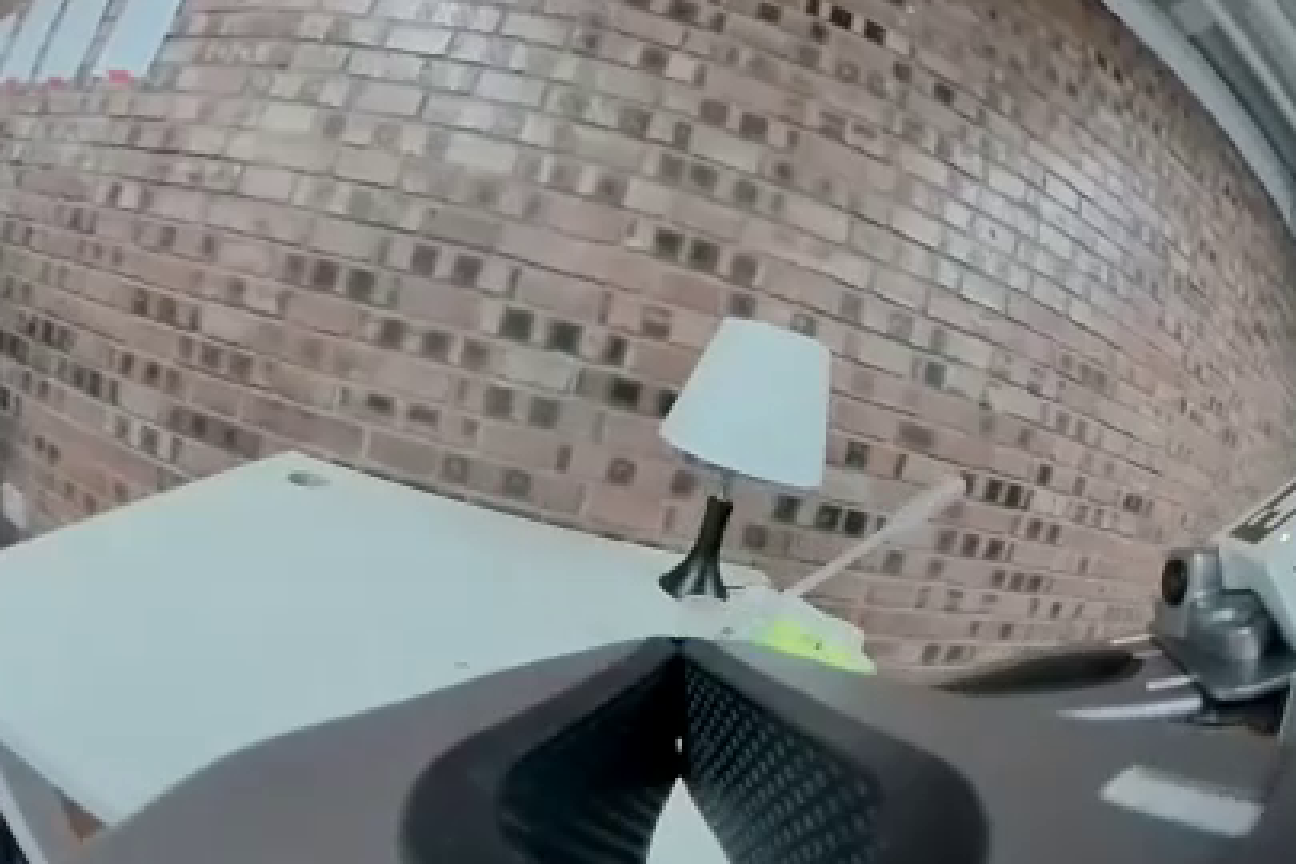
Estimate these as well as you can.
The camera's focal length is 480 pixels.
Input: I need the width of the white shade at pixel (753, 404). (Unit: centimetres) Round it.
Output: 17 centimetres or so.
